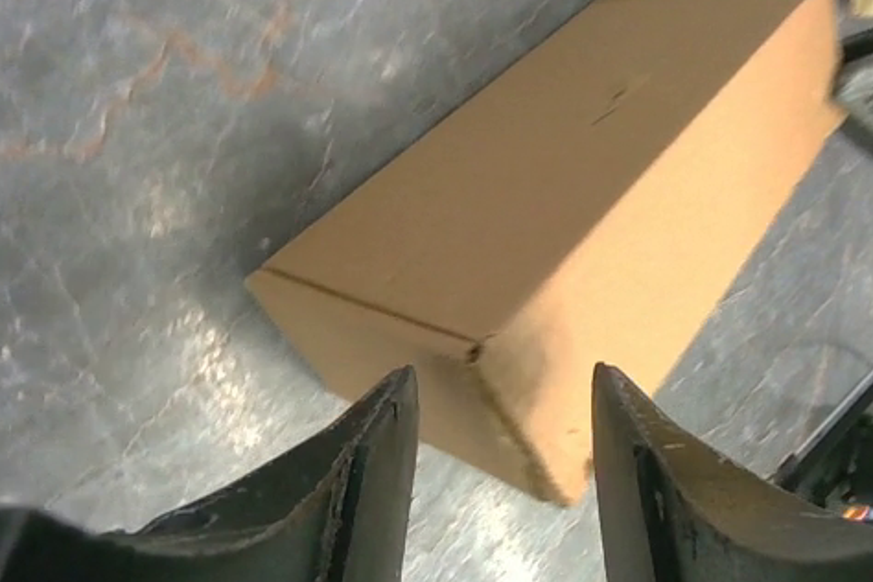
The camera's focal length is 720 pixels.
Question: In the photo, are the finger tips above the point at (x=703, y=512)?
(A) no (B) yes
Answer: B

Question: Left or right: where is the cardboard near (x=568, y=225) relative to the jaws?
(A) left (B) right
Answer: B

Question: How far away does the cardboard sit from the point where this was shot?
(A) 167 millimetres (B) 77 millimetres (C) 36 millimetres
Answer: A

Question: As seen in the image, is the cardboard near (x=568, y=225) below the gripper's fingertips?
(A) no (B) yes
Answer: A

